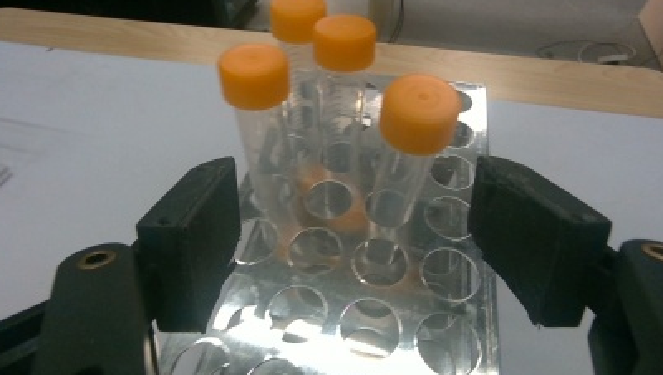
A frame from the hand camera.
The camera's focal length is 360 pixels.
Which is closer to the camera if you compare point x=68, y=102 and point x=620, y=258?
=> point x=620, y=258
Which is closer to the camera if you compare point x=375, y=203 and point x=30, y=228?
=> point x=375, y=203
Which is closer to the camera if you compare point x=297, y=357 and point x=629, y=332?
=> point x=629, y=332
How far is point x=546, y=140 from where the picture was taken?
=> approximately 262 millimeters
how far point x=546, y=140 from point x=375, y=203
=> approximately 189 millimeters
Please give distance of point x=30, y=228 from point x=629, y=332.
=> approximately 297 millimeters
